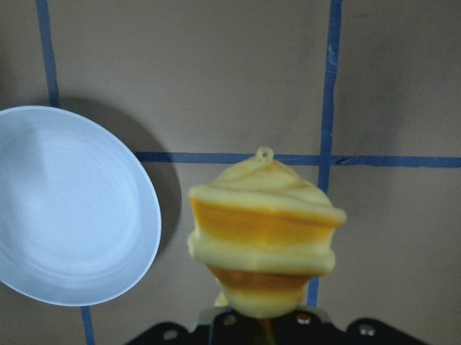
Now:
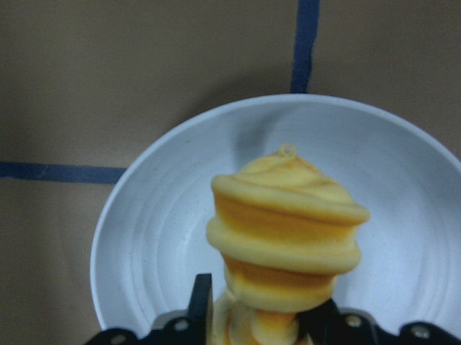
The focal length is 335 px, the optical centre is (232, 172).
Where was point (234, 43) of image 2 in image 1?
[16, 78]
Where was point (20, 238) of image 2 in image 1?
out of view
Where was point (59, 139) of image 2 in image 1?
out of view
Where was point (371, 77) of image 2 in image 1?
[89, 93]
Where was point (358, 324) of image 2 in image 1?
on the gripper
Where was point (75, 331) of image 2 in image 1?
out of view
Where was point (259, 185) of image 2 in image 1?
moved
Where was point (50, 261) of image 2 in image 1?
out of view
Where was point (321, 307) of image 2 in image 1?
on the gripper
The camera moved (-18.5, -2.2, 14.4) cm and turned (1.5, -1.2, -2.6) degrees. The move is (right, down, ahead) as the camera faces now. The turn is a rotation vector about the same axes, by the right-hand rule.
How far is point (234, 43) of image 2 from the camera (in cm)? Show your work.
Same point in image 1: (16, 78)
Lens distortion: small
Corrected for the turn = (16, 78) rotated by (-1.5, 1.2, 2.6) degrees = (31, 79)
Disparity in x = 31 - 234 = -203 px
Pixels from centre = 31 - 232 = -201 px
Depth = (focal length * move right - pixels from centre * move ahead) / disparity = (335 * (-18.5) - (-201) * 14.4) / (-203) = (-6197.5 - (-2894.4)) / (-203) = -3303.1 / (-203) = 16.3 cm
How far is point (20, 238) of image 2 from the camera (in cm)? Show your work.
Same point in image 1: out of view, so can't triangulate
Depth by eye ~ 20.6 cm
